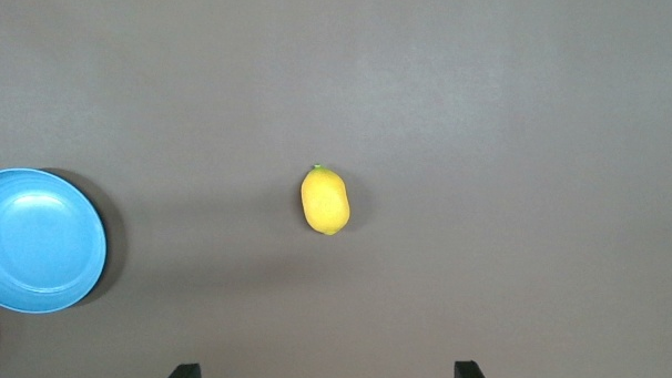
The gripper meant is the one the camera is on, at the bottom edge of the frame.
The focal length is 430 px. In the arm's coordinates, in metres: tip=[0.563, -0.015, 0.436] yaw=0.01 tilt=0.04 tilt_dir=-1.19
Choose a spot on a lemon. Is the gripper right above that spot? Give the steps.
Lemon: at (326, 207)
Spot straight below the gripper: (342, 213)
Gap right in the picture ≈ -0.019 m
Gap up in the picture ≈ 0.008 m
Picture right, in the arm's axes = (cos(yaw), sin(yaw)) = (cos(0.01), sin(0.01)) = (1.000, 0.010)
Picture up, in the arm's axes = (-sin(yaw), cos(yaw)) = (-0.010, 1.000)
Move = gap right × picture right + gap up × picture up = -0.019 × (1.000, 0.010) + 0.008 × (-0.010, 1.000) = (-0.019, 0.008) m
Target = tip + move = (0.563, -0.015) + (-0.019, 0.008) = (0.544, -0.007) m
Length of the move = √((-0.019)² + 0.008²) = 0.021 m
Lined up (within 0.02 m)? 0.021 ≥ 0.02, so no
